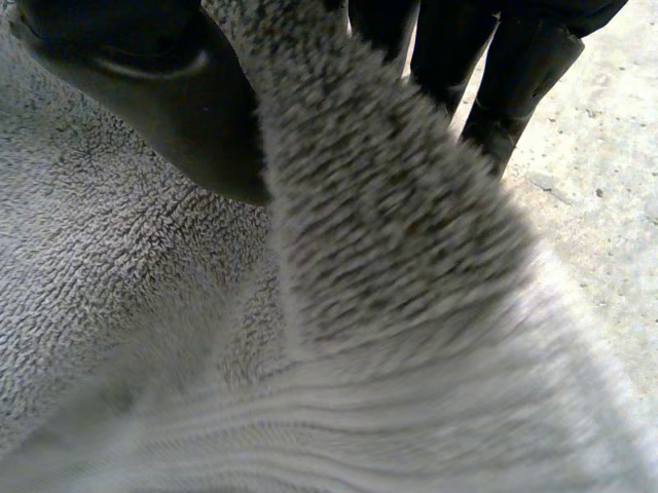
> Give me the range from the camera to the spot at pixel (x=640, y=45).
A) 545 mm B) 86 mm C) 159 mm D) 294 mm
A
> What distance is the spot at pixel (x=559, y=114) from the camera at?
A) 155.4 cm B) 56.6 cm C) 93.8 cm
B
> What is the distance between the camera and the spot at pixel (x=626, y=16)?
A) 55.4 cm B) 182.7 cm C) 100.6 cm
A
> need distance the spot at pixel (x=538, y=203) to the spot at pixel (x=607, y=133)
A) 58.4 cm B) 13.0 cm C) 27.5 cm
B
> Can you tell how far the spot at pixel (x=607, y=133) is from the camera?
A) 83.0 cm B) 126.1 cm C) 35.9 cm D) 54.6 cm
D
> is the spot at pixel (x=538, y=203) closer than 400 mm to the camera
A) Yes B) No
B
